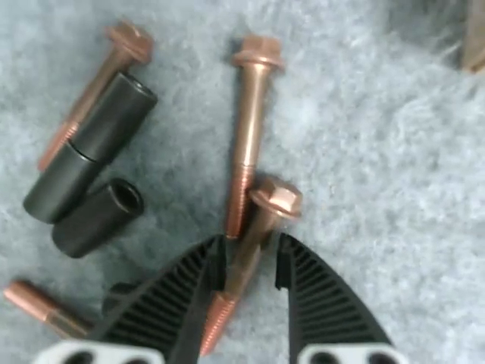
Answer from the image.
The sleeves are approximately 2 cm in width.
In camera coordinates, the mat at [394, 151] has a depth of 12 cm.
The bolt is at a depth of 12 cm.
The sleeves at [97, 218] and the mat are 11 cm apart.
